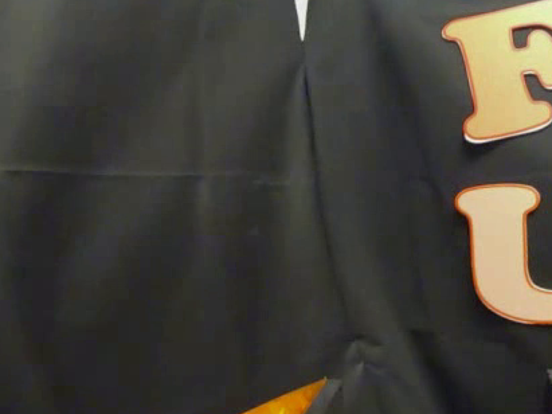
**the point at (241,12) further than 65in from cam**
No

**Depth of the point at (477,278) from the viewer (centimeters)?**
75.9

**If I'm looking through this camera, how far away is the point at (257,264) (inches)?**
28.8

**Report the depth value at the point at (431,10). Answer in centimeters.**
81.3

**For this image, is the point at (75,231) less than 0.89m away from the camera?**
Yes

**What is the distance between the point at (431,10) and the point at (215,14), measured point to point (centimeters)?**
47.3

